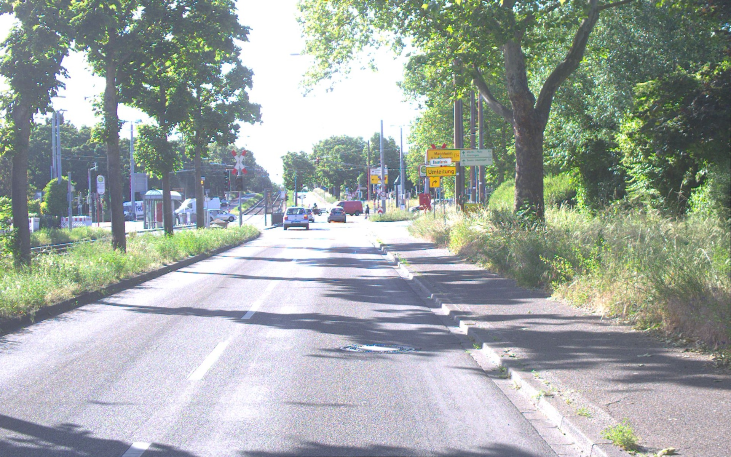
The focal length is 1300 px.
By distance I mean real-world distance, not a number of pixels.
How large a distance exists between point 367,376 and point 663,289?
4.08 m

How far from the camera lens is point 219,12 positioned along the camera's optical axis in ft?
105

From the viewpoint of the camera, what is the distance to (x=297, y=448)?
8.10 m

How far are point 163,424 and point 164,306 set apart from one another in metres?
10.2

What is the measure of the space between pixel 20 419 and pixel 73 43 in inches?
562

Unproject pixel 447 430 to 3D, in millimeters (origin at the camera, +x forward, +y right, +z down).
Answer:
(8784, 570, 1379)

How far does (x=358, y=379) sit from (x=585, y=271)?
8312 millimetres

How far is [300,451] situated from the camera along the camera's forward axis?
26.1 feet

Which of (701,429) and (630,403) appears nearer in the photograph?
(701,429)

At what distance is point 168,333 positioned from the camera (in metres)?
15.3

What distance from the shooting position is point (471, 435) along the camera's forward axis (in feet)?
28.4

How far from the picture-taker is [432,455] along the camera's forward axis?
311 inches

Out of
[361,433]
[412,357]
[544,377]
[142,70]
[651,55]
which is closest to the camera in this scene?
[361,433]

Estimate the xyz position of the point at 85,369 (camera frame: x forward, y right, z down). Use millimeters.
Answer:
(11970, -2542, 1330)

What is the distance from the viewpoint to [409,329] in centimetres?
1569

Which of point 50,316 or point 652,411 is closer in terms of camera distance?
point 652,411

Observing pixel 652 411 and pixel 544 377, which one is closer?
pixel 652 411

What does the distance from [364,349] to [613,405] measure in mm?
4572

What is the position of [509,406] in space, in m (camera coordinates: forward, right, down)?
(9.78, 1.10, 1.36)

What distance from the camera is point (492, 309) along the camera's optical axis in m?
17.7

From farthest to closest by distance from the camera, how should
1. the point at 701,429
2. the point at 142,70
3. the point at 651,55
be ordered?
the point at 651,55 > the point at 142,70 > the point at 701,429

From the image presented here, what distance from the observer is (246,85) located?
2044 inches

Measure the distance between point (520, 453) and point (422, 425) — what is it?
112cm
